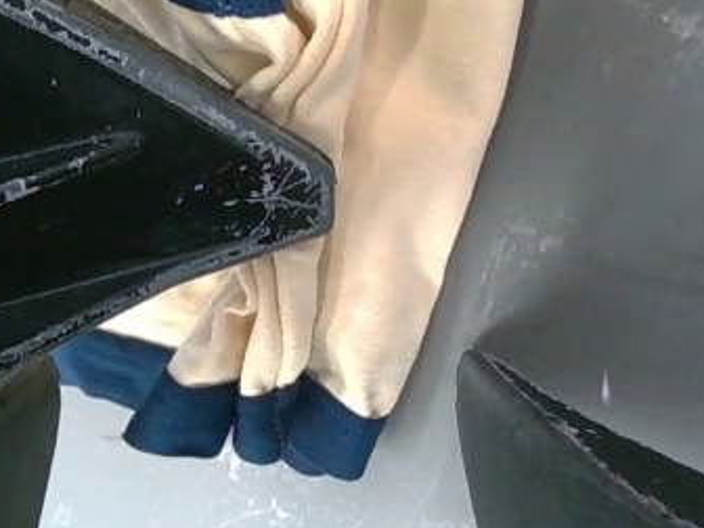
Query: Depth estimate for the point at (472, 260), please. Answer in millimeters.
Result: 149 mm.
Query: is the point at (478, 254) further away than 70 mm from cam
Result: Yes.
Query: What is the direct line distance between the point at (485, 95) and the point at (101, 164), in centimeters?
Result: 6 cm.
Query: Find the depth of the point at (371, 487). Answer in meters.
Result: 0.17 m.
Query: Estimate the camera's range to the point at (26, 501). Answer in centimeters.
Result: 12 cm.
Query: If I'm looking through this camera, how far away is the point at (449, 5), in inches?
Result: 5 in.
